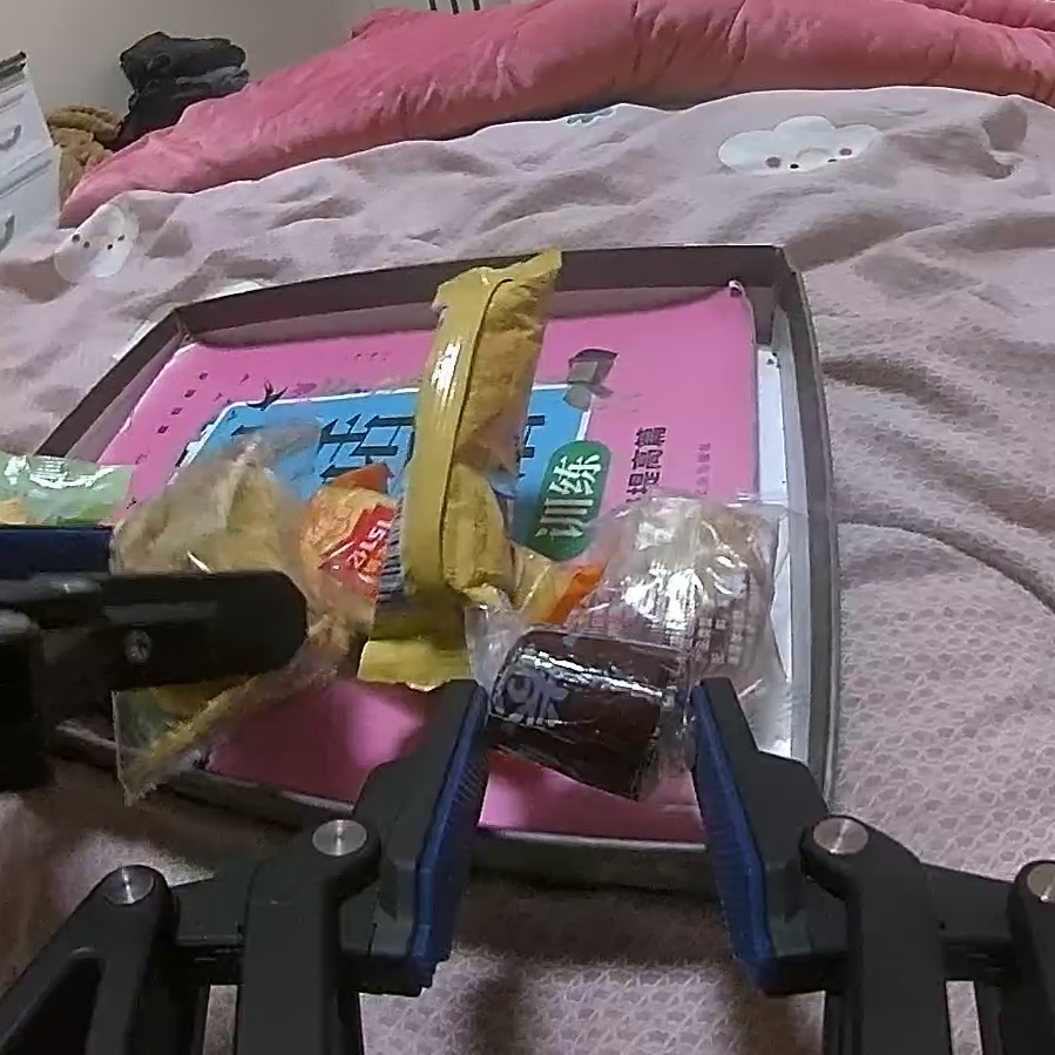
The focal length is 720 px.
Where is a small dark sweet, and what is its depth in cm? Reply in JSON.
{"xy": [585, 707], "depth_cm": 10.8}
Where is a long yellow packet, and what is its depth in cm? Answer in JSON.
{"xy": [480, 373], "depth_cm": 15.6}
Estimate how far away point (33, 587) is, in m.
0.08
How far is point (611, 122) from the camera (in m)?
0.44
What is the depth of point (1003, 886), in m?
0.07
